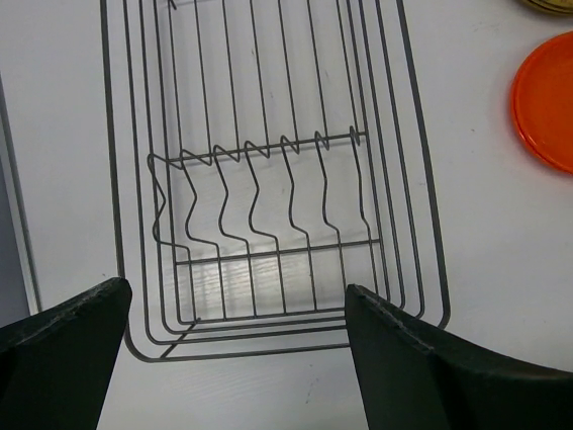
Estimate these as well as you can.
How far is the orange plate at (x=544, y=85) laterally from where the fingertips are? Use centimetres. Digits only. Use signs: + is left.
-30.2
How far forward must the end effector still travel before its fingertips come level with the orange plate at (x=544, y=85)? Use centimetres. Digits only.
30.1
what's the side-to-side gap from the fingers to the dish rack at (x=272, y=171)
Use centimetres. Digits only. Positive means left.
-2.7
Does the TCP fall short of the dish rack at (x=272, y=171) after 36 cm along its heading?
no
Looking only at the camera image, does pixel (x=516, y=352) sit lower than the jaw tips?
yes
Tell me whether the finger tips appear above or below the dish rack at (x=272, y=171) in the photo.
below
